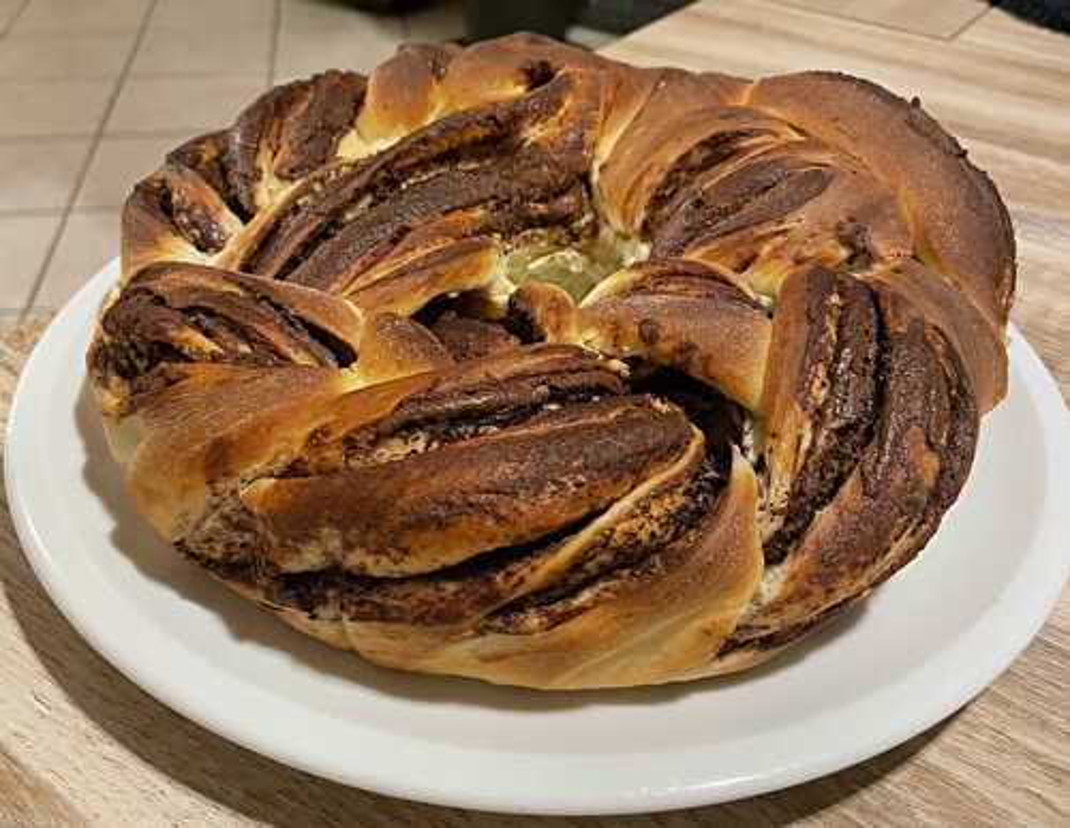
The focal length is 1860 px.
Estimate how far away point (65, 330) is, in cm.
61.4
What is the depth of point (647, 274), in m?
0.536
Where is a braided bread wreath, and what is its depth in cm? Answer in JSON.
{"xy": [557, 356], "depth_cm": 49.8}
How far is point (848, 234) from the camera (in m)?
0.552
